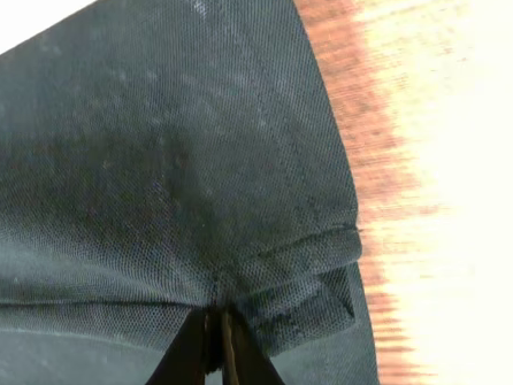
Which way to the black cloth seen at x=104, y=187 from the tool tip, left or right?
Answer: left
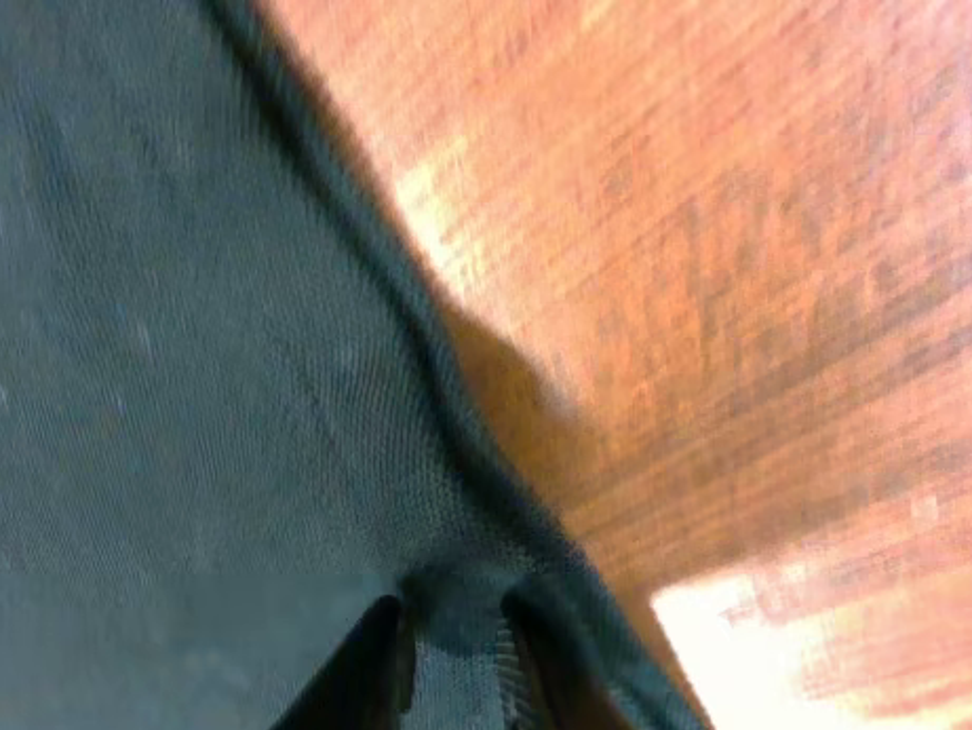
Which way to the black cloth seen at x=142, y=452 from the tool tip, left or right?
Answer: left
